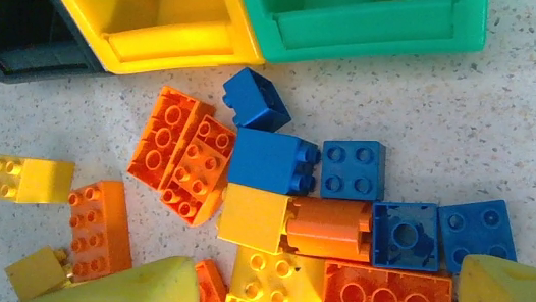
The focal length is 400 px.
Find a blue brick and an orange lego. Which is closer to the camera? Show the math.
Blue brick: pixel (405, 229), depth ~ 19.9 cm
Orange lego: pixel (99, 213), depth ~ 26.9 cm
Comparison: 19.9 < 26.9
Answer: blue brick
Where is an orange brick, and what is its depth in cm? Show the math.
Location: (178, 113)
Edges: (146, 183), (190, 97)
Apparent size = sqrt((190 - 146)**2 + (183 - 97)**2) = 97 px
Real size ~ 6.3 cm
Depth = focal length * real size / apparent size = 400 * 6.3 / 97 = 26.0 cm
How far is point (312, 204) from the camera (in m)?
0.21
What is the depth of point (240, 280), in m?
0.23
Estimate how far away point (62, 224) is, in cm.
30.7
